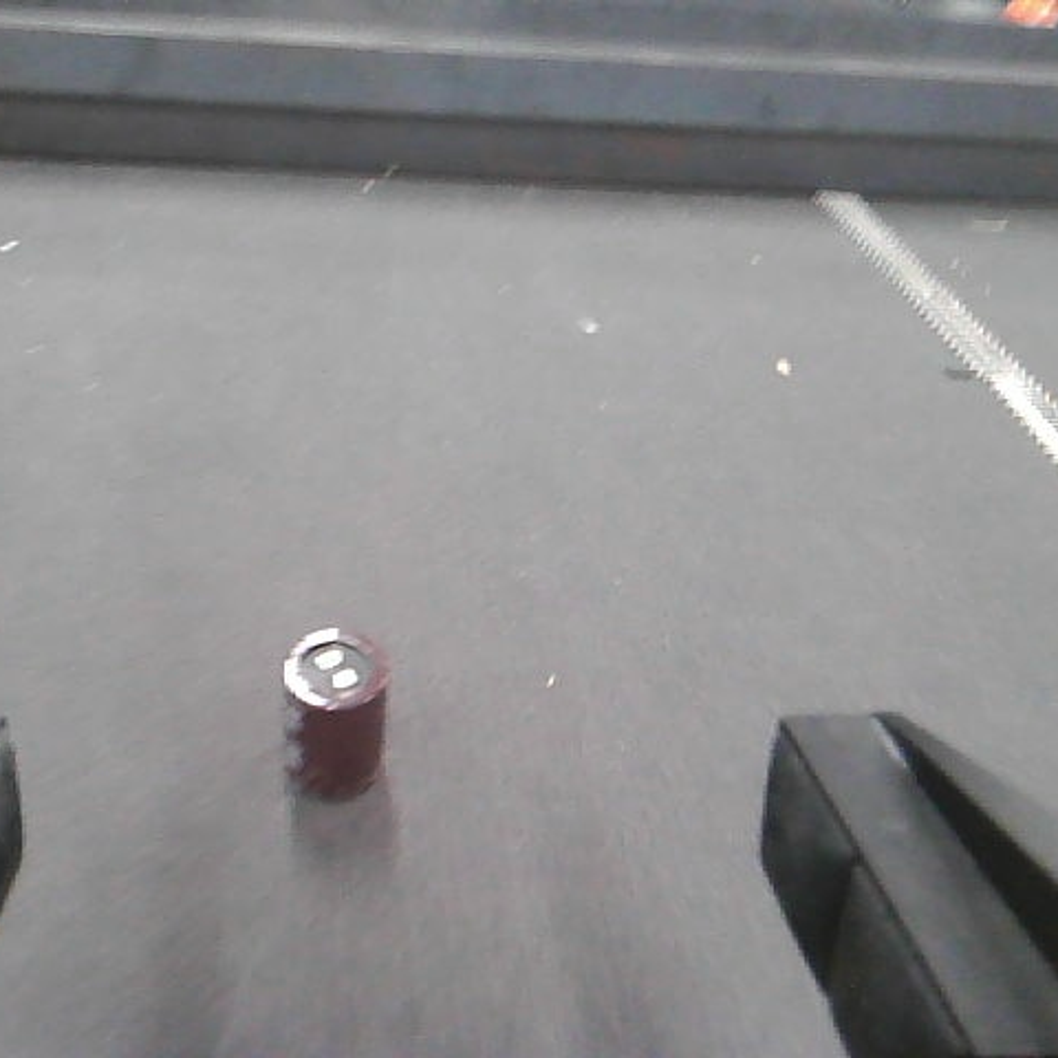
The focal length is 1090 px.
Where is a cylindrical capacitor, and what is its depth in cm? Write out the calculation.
Location: (336, 671)
Endpoints: (337, 629), (337, 796)
Apparent size = 796 - 629 = 167 px
Actual size ≈ 5.0 cm
Distance from the camera = focal length * actual size / apparent size = 1090 * 5.0 / 167 = 32.6 cm
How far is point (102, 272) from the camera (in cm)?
57.5
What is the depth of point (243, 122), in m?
0.679
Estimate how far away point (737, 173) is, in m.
0.739
